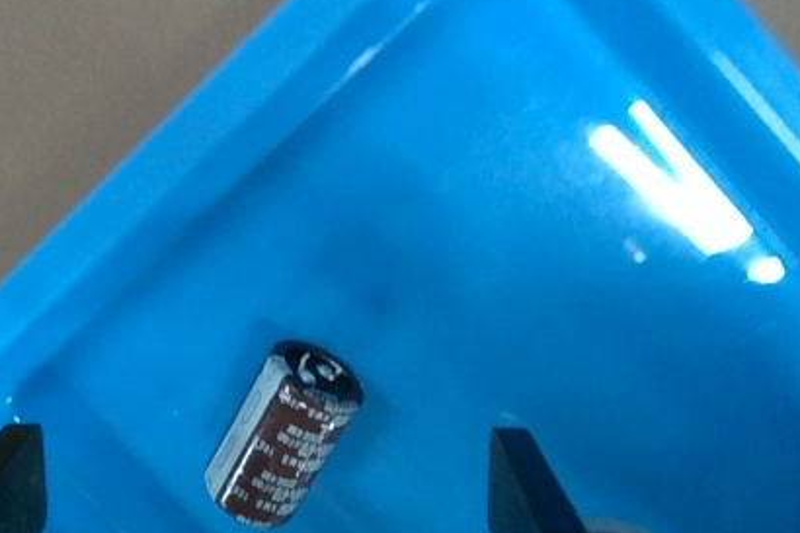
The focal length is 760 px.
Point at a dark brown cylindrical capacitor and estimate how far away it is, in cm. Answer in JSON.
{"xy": [305, 397], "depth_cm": 20.5}
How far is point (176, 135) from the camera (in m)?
0.192
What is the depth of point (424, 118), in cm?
21.1
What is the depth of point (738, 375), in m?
0.214
